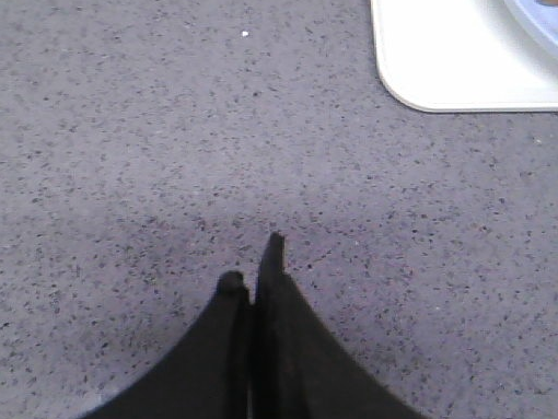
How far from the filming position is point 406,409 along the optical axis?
0.068 metres

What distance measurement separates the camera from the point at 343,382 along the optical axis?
0.244 feet

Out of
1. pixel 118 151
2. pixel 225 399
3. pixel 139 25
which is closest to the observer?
pixel 225 399

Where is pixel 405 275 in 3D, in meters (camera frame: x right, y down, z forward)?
(0.072, 0.037, 0.309)

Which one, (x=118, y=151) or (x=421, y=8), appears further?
(x=421, y=8)

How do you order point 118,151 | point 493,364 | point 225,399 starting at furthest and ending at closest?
point 118,151 > point 493,364 > point 225,399

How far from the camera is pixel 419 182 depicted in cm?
32.7

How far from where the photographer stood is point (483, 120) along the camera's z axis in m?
0.341

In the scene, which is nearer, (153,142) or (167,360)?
(167,360)

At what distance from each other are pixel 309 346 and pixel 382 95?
28.2 cm

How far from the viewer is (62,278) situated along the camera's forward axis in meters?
0.298

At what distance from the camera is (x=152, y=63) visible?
0.342 metres

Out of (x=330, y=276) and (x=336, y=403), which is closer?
(x=336, y=403)

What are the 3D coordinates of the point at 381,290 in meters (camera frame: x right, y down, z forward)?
(0.057, 0.045, 0.306)

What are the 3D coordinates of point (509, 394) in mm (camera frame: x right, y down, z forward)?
(121, 97, 293)

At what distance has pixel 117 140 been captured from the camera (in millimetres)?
325

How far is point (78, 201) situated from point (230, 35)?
0.477ft

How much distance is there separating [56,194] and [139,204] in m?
0.049

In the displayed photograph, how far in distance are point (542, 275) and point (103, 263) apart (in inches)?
9.80

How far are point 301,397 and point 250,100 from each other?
285 mm

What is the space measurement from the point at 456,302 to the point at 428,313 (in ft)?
0.058

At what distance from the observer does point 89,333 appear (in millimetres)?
290

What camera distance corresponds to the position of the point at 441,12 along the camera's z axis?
14.29 inches
